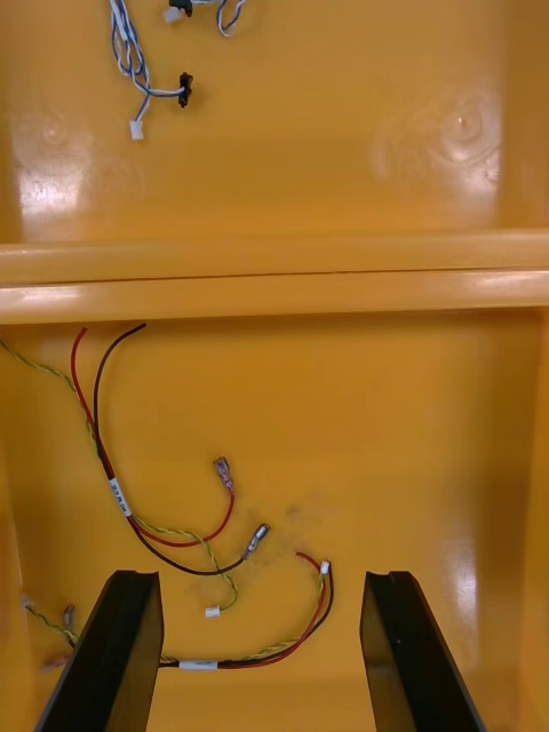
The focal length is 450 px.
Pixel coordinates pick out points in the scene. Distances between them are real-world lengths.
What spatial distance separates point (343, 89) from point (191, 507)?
234 millimetres

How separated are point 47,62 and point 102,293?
0.446 feet

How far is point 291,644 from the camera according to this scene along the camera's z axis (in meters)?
0.270

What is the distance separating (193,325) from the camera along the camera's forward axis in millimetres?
240

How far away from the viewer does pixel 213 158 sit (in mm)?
226

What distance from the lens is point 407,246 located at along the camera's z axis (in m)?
0.172

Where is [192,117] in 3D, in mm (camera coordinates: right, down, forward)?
(-36, -124, 223)

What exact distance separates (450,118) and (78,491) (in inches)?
11.03

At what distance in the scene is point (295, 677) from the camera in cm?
27.4

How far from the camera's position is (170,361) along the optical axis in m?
0.242

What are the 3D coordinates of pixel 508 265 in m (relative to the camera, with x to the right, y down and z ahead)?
(0.095, -0.039, 0.174)

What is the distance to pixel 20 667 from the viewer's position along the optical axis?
0.263m

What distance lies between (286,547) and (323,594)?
0.038m

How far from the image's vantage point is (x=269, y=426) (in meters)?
0.248

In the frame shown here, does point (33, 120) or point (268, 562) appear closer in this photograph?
point (33, 120)

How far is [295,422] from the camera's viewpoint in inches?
9.78

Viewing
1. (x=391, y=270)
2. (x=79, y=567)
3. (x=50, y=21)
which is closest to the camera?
(x=391, y=270)

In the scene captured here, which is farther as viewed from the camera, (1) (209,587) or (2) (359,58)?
(1) (209,587)

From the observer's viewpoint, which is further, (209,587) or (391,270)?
(209,587)

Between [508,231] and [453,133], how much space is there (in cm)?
8.4

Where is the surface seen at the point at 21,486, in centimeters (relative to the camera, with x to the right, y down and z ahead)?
(-13.8, 6.8, 25.3)

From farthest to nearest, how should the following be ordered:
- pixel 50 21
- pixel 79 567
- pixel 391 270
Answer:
pixel 79 567, pixel 50 21, pixel 391 270

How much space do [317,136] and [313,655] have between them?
0.968 feet
